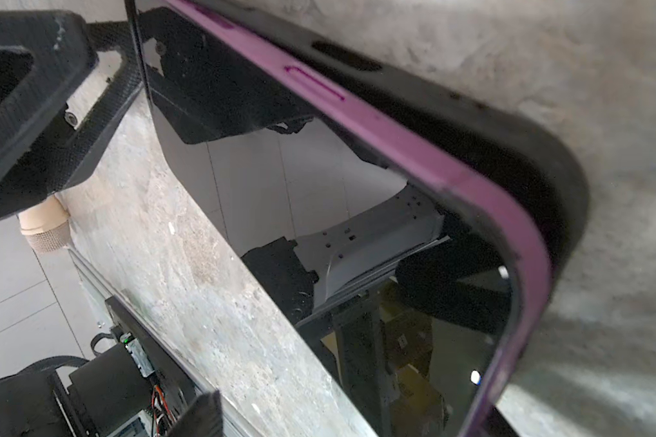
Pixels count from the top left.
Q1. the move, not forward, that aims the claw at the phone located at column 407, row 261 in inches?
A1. Just 0.6 inches right and 1.5 inches up.

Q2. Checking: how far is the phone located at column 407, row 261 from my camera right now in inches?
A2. Somewhere near 3.2 inches.

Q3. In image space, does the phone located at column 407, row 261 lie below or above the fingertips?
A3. In the image, the phone located at column 407, row 261 is above the fingertips.

